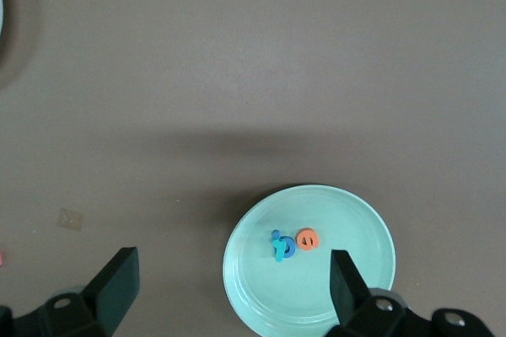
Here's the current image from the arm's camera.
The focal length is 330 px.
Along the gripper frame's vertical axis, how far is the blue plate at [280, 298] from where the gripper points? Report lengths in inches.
down: 6.2 inches

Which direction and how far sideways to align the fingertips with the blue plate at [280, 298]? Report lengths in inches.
right: 1.5 inches

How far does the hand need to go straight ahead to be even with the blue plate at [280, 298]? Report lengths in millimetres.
210 millimetres

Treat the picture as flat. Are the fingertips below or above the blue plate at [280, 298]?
above

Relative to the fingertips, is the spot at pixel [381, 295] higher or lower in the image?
lower

